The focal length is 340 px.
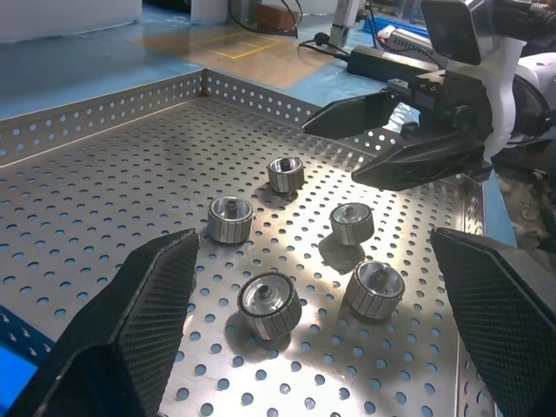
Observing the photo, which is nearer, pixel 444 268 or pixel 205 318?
pixel 444 268

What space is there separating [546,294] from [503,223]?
32.2cm

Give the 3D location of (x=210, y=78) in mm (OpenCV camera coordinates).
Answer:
(-101, -199, 505)

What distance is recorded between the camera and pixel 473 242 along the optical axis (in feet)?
0.274

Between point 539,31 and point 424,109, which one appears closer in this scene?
point 539,31

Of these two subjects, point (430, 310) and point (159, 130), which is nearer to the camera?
point (430, 310)

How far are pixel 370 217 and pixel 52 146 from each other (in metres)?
0.310

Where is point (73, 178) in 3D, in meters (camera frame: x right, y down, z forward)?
(-0.183, -0.029, 0.300)

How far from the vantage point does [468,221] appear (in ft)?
1.080

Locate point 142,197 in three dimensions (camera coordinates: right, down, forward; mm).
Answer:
(-118, -12, 295)

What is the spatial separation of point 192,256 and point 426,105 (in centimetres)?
19.8

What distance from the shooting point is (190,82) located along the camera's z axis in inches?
19.14

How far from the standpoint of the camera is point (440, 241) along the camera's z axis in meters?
0.099

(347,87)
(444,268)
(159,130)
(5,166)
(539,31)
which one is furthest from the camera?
(347,87)

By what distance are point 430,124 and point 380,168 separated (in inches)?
2.88

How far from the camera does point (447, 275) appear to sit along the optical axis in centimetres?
9.5

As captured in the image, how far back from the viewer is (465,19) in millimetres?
186

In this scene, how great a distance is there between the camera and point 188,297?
9.4 cm

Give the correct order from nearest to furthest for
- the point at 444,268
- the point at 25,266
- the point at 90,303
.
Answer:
the point at 90,303 → the point at 444,268 → the point at 25,266

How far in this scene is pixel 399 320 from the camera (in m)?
0.230

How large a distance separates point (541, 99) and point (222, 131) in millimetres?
326

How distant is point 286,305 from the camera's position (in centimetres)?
19.4

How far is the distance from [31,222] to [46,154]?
10.6 centimetres
